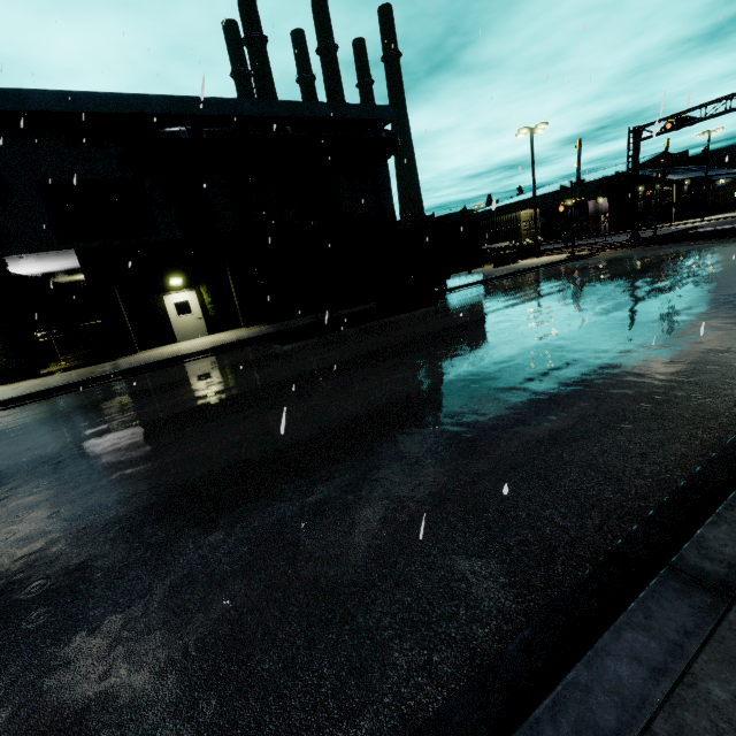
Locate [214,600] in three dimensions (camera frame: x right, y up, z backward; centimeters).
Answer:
(-131, -198, -313)

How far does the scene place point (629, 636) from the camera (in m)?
2.04

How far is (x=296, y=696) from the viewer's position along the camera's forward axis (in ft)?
7.58

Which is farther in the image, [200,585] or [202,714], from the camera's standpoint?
[200,585]

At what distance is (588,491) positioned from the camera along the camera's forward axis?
3.61 m

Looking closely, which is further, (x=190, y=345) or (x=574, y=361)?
(x=190, y=345)

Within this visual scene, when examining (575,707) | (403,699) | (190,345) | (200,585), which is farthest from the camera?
(190,345)

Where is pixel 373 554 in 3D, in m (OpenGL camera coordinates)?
(0.05, -1.68, -3.31)

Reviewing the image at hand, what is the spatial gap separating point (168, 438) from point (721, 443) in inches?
321

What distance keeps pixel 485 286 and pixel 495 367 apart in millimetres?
14604

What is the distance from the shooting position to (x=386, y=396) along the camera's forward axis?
7062 mm

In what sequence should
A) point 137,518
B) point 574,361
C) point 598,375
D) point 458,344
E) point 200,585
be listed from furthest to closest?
1. point 458,344
2. point 574,361
3. point 598,375
4. point 137,518
5. point 200,585

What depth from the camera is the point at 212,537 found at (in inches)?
155

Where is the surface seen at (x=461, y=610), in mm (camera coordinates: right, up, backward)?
(679, -1752, -2664)

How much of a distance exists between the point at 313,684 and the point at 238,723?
1.53ft

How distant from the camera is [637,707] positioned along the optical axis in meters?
1.74

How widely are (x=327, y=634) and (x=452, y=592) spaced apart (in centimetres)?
98

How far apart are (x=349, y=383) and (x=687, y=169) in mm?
75859

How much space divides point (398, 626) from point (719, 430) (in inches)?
166

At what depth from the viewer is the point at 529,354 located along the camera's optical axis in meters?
7.94

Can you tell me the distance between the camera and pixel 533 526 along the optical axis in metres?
3.31

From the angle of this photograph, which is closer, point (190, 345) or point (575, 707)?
point (575, 707)

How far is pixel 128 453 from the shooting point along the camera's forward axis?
6582 mm
